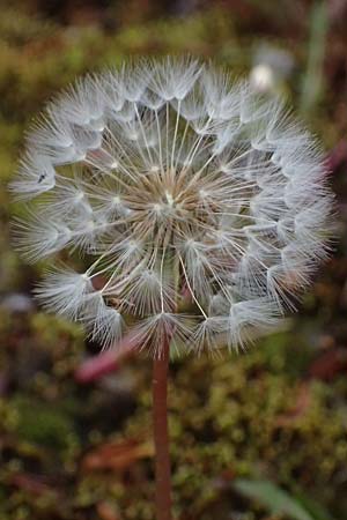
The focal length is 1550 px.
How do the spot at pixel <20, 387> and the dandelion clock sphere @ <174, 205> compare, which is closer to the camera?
dandelion clock sphere @ <174, 205>
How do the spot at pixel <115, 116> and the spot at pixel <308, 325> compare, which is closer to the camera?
spot at pixel <115, 116>
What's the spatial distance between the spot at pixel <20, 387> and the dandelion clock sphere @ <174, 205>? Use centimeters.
7.1
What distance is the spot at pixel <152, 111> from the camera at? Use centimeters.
23.7
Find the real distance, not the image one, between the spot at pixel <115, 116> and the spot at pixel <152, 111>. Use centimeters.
1.0
